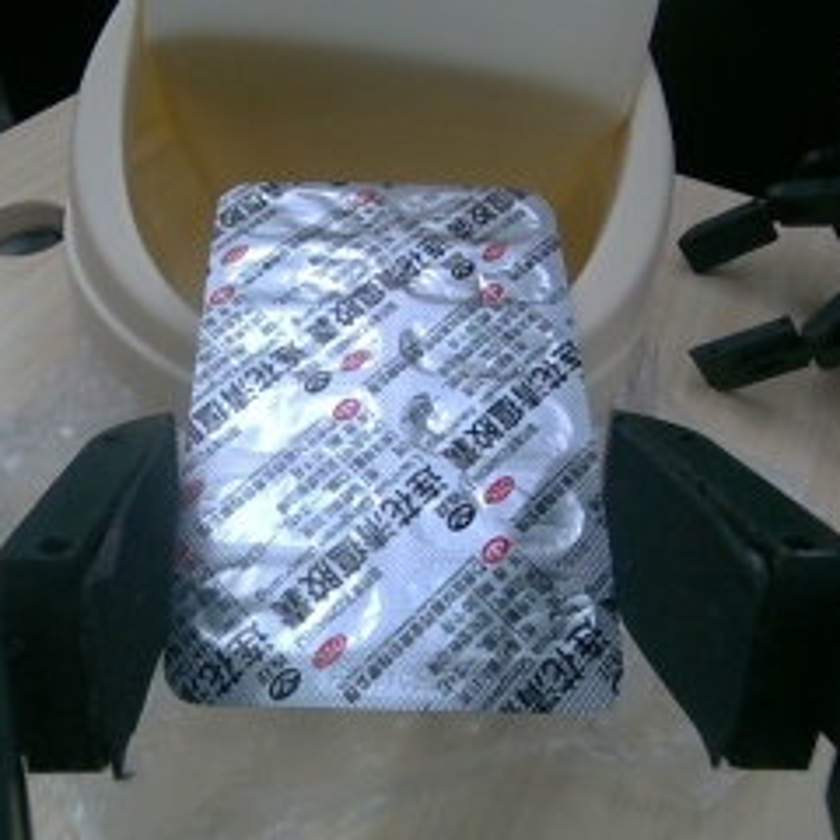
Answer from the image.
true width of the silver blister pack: 53 millimetres
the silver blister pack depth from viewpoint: 93 millimetres
